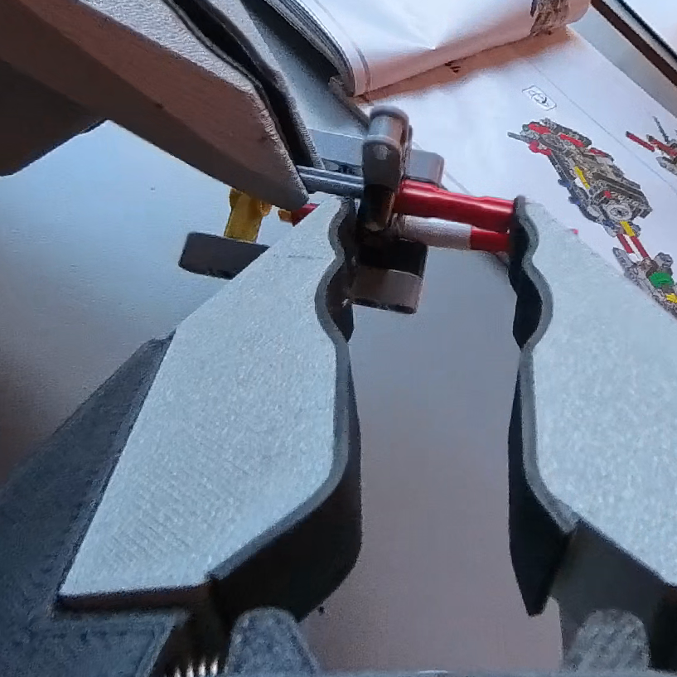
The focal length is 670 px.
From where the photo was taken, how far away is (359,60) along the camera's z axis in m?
0.261

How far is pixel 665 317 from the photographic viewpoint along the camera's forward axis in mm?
93

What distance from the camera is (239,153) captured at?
132mm

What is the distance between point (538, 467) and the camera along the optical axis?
7.5 centimetres

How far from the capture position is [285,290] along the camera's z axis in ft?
0.348
